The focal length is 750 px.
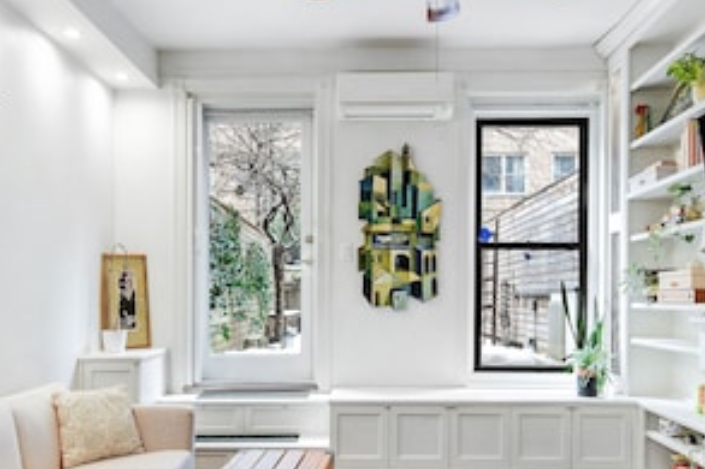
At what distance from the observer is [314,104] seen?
5515 mm

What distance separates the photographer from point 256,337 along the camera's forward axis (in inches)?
217

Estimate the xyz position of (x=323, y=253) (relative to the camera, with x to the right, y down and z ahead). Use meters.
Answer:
(-0.20, 0.15, 5.38)

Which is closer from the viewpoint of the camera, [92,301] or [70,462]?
[70,462]

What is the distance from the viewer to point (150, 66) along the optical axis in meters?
5.28

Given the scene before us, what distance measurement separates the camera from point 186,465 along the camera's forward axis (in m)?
3.76

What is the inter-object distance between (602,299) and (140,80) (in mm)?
3549

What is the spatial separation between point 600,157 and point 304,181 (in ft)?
7.06

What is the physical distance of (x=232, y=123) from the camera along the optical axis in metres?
5.66

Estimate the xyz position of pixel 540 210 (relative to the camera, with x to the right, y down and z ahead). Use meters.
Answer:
(1.39, -0.16, 5.60)

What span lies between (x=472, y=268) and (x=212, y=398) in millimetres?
2034

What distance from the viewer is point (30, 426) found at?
343 cm

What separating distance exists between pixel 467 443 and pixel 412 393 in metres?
0.53

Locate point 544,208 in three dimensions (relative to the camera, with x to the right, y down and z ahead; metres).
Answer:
(1.43, -0.18, 5.60)

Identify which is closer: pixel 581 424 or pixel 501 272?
pixel 581 424

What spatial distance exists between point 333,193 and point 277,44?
1096 millimetres

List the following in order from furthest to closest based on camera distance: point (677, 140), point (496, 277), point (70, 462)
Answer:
point (496, 277)
point (677, 140)
point (70, 462)

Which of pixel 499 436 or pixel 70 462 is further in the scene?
pixel 499 436

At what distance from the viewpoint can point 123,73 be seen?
16.8ft

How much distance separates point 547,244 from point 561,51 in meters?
1.36

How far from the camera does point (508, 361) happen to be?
551 cm

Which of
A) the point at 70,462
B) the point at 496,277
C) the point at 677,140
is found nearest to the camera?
the point at 70,462

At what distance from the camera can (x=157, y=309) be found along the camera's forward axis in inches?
211
